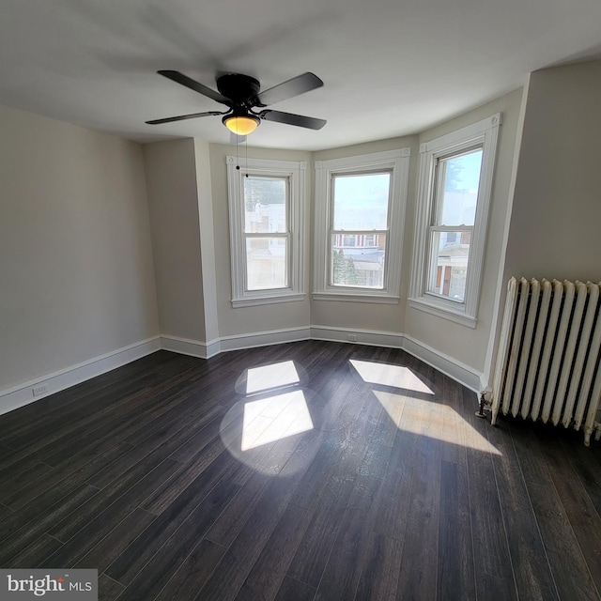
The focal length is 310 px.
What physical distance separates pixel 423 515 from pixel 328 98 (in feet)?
9.45

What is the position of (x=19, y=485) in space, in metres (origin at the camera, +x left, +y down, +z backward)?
(1.71, 1.12, -1.86)

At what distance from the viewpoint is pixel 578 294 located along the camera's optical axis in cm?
203

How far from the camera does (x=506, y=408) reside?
2354mm

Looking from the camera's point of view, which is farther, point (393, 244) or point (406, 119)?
point (393, 244)

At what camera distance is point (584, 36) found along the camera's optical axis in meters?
1.72

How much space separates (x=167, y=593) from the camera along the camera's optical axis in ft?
4.24

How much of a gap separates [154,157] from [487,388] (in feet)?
13.7

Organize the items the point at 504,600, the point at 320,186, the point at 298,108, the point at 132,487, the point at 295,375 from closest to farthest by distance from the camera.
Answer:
the point at 504,600
the point at 132,487
the point at 298,108
the point at 295,375
the point at 320,186

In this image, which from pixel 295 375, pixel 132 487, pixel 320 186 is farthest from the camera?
pixel 320 186

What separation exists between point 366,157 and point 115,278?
3257 mm

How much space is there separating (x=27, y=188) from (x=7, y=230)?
0.41 m

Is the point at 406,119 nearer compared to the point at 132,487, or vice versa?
the point at 132,487

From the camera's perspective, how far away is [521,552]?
4.80 ft

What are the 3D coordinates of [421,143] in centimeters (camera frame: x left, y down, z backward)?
(-134, -175, -341)

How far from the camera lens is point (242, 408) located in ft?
8.74

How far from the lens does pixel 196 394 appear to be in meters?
2.92

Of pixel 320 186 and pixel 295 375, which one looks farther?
pixel 320 186

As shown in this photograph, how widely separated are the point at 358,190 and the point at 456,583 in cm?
370

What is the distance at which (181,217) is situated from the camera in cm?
358

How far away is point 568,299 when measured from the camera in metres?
2.05

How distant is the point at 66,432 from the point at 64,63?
8.32ft

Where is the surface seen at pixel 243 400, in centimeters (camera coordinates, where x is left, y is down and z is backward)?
(52, 91, -280)
